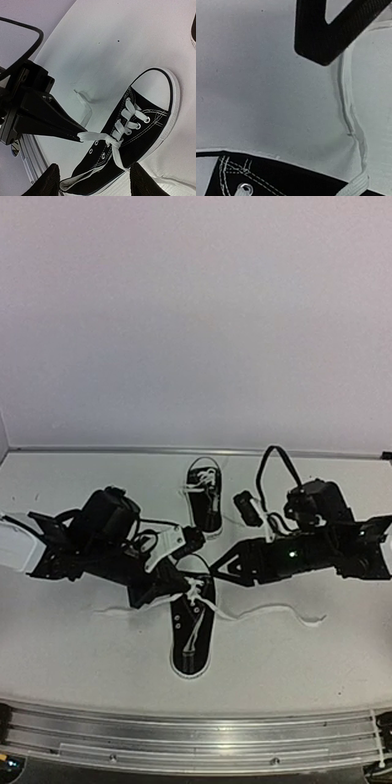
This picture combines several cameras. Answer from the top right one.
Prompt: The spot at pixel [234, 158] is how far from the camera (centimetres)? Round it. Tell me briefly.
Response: Seen from the camera, the spot at pixel [234, 158] lies at a depth of 18cm.

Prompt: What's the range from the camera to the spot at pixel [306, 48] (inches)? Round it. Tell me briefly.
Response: From the lens, the spot at pixel [306, 48] is about 4in away.

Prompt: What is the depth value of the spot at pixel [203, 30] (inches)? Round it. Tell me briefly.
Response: Relative to the camera, the spot at pixel [203, 30] sits at a depth of 11in.

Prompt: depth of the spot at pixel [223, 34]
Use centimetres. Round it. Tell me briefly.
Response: The camera sees the spot at pixel [223, 34] at a depth of 27cm.

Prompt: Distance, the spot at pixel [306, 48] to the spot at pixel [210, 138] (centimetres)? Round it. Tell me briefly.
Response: The straight-line distance between the spot at pixel [306, 48] and the spot at pixel [210, 138] is 15cm.

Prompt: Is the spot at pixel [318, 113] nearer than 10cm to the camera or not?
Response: Nope

